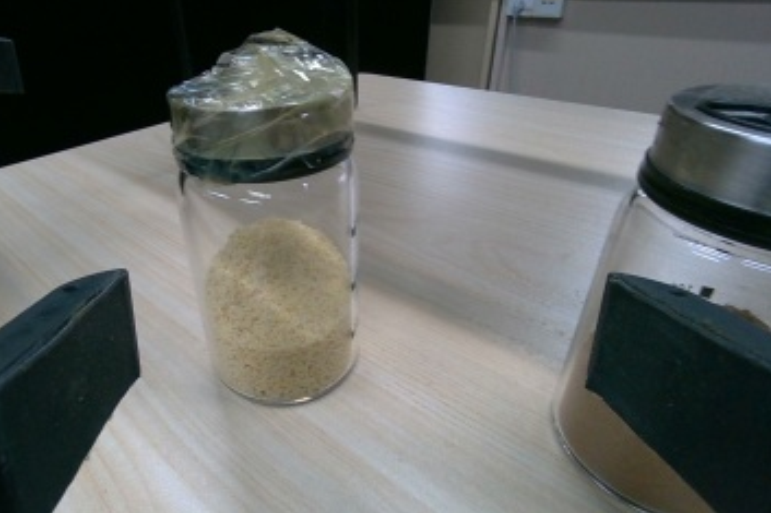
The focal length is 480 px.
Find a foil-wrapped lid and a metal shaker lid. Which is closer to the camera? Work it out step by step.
Foil-wrapped lid: pixel (263, 108), depth ~ 12.1 cm
Metal shaker lid: pixel (710, 169), depth ~ 9.6 cm
Comparison: 9.6 < 12.1
Closer to the camera: metal shaker lid
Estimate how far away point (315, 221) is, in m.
0.142
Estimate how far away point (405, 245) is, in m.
0.267
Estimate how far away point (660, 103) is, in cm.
138.2
